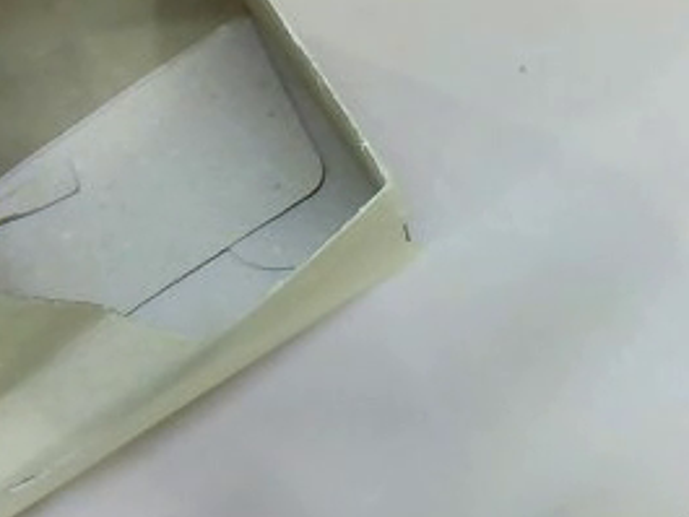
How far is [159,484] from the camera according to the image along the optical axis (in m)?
0.243

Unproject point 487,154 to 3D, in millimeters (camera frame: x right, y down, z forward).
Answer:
(37, -27, 243)

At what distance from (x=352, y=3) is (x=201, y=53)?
0.144 ft

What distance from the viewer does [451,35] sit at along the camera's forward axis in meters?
0.249

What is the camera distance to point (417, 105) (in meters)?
0.248

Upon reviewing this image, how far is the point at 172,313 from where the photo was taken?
0.817ft

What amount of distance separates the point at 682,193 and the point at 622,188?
0.016 metres

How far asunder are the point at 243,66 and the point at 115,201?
0.168 ft

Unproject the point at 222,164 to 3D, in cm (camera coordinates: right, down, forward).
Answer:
(-3.3, -2.5, 25.3)

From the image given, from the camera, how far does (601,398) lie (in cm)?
23.0

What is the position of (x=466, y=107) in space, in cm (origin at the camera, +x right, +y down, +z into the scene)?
(3.2, -4.0, 24.6)

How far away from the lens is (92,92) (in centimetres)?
24.7

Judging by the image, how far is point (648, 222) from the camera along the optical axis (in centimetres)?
23.5

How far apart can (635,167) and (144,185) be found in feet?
0.432

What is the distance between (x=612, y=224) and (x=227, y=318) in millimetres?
103

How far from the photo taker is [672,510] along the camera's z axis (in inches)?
8.78

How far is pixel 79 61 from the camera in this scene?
22.8cm

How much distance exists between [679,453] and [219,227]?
0.439 ft
